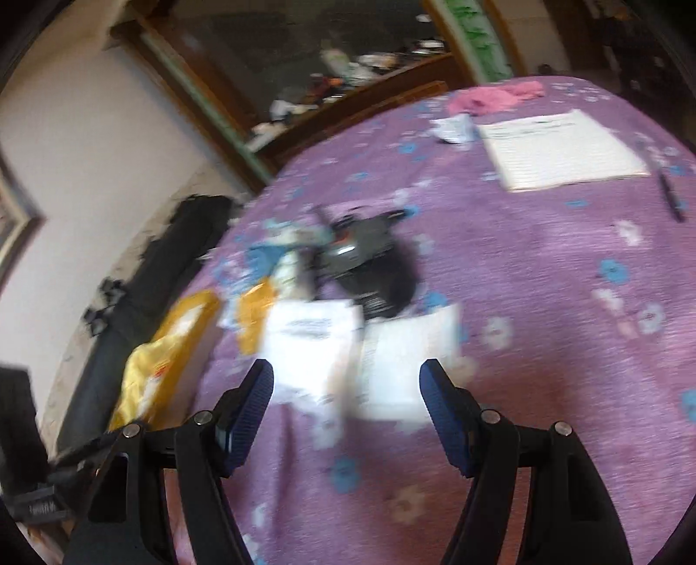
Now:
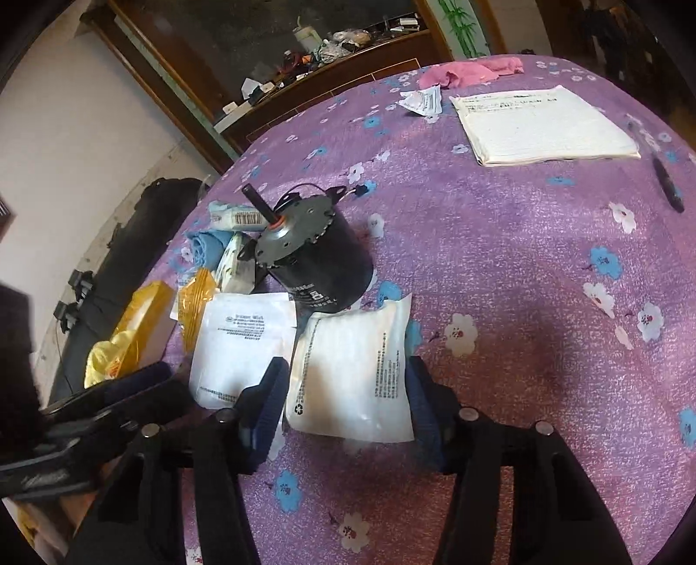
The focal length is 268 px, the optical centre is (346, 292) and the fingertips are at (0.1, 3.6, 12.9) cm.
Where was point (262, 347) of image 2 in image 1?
[328, 347]
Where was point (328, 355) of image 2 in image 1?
[391, 352]
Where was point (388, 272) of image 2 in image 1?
[436, 284]
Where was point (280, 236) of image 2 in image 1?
[345, 251]
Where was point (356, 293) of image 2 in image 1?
[409, 301]
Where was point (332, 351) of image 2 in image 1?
[394, 349]
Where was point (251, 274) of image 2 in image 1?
[311, 284]
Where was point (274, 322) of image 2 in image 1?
[338, 325]
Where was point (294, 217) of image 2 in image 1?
[357, 235]
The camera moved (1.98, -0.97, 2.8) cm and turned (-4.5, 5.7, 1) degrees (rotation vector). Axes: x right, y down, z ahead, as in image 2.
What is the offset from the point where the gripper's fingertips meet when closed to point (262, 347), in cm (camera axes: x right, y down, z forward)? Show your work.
Same point in image 1: (328, 347)
Lens distortion: too large to triangulate
Estimated depth ≈ 15.0 cm
Right of the camera ≈ -5.0 cm
Down from the camera ≈ 3.3 cm
Offset = (right, down, depth) − fingertips = (-5.0, 3.3, 15.0) − (0.1, 3.6, 12.9) = (-5.1, -0.3, 2.1) cm
Would the fingertips close on that exact spot? no
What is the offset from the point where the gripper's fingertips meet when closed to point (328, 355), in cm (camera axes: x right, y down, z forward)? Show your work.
Same point in image 1: (391, 352)
Lens distortion: small
Corrected for the turn = (391, 352) rotated by (4.5, -5.7, -1) degrees = (364, 329)
Disparity in x = 364 − 328 = 36 px
Pixels from centre = 364 − 346 = 18 px
Depth = (focal length × move right − pixels from centre × move ahead) ÷ disparity = (268 × 1.98 − 18 × 2.8) ÷ 36 = (530.64 − 50.4) ÷ 36 = 480.24 ÷ 36 = 13.3 cm
Right of the camera = (x − centre x) × depth ÷ focal length = (328 − 346) × 13.3 ÷ 268 = -0.9 cm
Down from the camera = (y − centre y) × depth ÷ focal length = (355 − 292) × 13.3 ÷ 268 = 3.1 cm
Offset = (right, down, depth) − fingertips = (-0.9, 3.1, 13.3) − (0.1, 3.6, 12.9) = (-1.0, -0.5, 0.4) cm
Would the fingertips close on that exact spot? maybe
